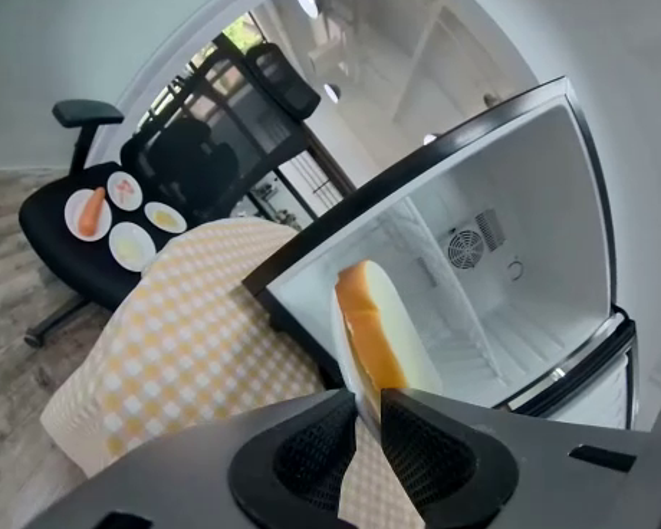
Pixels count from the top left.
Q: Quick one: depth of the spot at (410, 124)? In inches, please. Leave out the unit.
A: 132.9
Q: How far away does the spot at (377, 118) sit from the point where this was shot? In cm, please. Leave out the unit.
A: 343.3
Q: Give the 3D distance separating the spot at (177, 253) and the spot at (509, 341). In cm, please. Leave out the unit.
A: 55.3
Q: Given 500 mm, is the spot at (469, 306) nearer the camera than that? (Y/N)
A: Y
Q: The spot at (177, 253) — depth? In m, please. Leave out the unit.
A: 0.229
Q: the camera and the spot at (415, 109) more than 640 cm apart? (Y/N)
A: N
